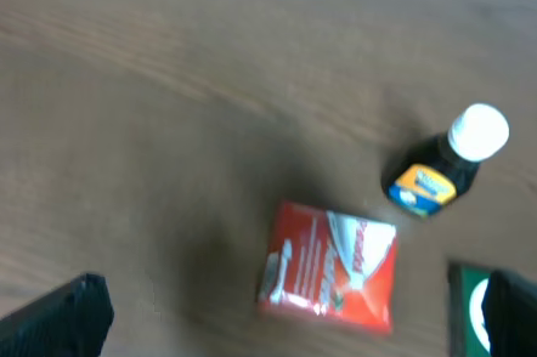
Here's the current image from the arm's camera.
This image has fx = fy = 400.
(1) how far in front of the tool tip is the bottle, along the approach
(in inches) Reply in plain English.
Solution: The approach depth from the fingertips to the bottle is about 6.8 in.
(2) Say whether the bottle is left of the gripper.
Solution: no
